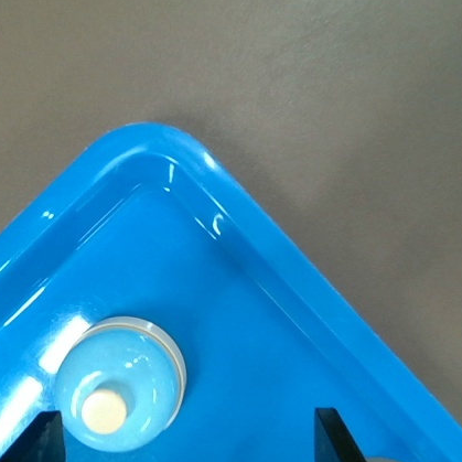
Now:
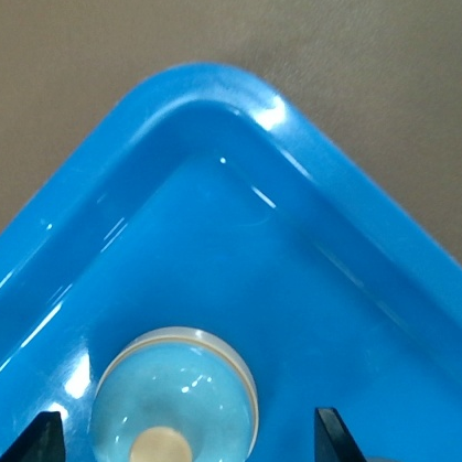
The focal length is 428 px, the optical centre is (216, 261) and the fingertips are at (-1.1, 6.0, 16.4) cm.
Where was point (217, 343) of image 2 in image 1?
[158, 332]
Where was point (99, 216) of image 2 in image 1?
[74, 227]
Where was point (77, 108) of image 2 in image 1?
[59, 139]
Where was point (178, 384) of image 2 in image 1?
[123, 360]
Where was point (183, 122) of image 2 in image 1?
[138, 165]
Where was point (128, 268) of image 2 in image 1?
[93, 268]
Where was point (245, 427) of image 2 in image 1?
[170, 395]
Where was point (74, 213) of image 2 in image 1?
[55, 224]
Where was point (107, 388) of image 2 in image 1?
[70, 359]
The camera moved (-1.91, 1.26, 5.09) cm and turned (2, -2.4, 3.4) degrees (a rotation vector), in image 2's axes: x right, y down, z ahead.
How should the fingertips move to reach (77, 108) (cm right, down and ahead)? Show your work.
Same point in image 1: (59, 139)
Lens distortion: small
Without the rotation = (59, 139) rotated by (-2, 2.4, -3.4) degrees = (74, 165)
Shift in y = 165 - 108 = 57 px
Pixels from centre = 165 - 261 = -96 px
Depth = (focal length * move down - pixels from centre * move ahead) / shift = (428 * 1.26 - (-96) * 5.09) / 57 = (539.28 - (-488.64)) / 57 = 1027.92 / 57 = 18.0 cm
Right of the camera = (x - centre x) * depth / focal length = (77 - 216) * 18.0 / 428 = -5.8 cm
Down from the camera = (y - centre y) * depth / focal length = (108 - 261) * 18.0 / 428 = -6.4 cm
From the fingertips = (right, down, depth) - fingertips = (-5.8, -6.4, 18.0) - (-1.1, 6.0, 16.4) = (-4.7, -12.4, 1.6) cm
Would the fingertips close on that exact spot? no
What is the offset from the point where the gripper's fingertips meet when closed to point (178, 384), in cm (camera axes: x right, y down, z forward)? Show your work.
Same point in image 1: (123, 360)
Lens distortion: small
Without the rotation = (123, 360) rotated by (-2, 2.4, -3.4) degrees = (147, 380)
Shift in x = 147 - 178 = -31 px
Pixels from centre = 147 - 216 = -69 px
Depth = (focal length * move right - pixels from centre * move ahead) / shift = (428 * (-1.91) - (-69) * 5.09) / (-31) = (-817.48 - (-351.21)) / (-31) = -466.27 / (-31) = 15.0 cm
Right of the camera = (x - centre x) * depth / focal length = (178 - 216) * 15.0 / 428 = -1.3 cm
Down from the camera = (y - centre y) * depth / focal length = (384 - 261) * 15.0 / 428 = 4.3 cm
From the fingertips = (right, down, depth) - fingertips = (-1.3, 4.3, 15.0) - (-1.1, 6.0, 16.4) = (-0.2, -1.7, -1.4) cm
Would the fingertips close on that exact spot? no
